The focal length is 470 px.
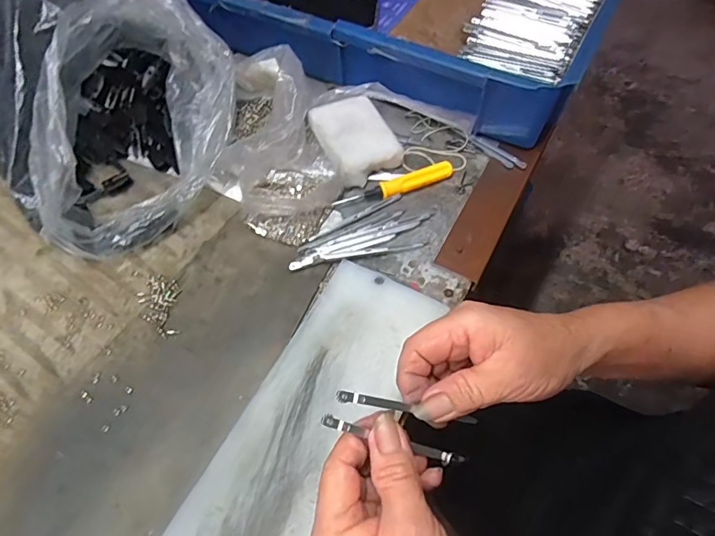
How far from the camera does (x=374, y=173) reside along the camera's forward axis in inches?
17.04

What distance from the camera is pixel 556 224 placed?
1144mm

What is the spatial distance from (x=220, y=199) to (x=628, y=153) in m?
1.218

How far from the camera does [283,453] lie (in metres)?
0.300

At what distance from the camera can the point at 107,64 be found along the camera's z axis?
48.1cm

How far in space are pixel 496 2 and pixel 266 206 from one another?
32.2cm

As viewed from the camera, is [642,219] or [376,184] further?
[642,219]

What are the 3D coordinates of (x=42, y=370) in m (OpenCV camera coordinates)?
(-0.222, 0.072, 0.342)

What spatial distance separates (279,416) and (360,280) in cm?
11.6

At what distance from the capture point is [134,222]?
37.9 cm

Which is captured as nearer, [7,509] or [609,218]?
[7,509]

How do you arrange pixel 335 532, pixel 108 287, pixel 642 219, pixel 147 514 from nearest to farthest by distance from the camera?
pixel 335 532, pixel 147 514, pixel 108 287, pixel 642 219

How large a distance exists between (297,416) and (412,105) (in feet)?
0.988

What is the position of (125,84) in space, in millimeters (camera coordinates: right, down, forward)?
(-232, -184, 483)

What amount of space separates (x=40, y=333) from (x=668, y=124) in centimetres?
150.3

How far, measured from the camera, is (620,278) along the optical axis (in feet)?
3.499

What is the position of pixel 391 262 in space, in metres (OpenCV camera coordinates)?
(0.028, -0.005, 0.382)

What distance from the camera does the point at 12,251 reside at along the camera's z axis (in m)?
0.396

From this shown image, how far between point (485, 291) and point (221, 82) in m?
0.779

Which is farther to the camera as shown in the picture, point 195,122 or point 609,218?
point 609,218

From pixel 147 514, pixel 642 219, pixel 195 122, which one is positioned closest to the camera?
pixel 147 514

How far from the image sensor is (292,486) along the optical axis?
0.287 m

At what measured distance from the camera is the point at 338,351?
33.3cm
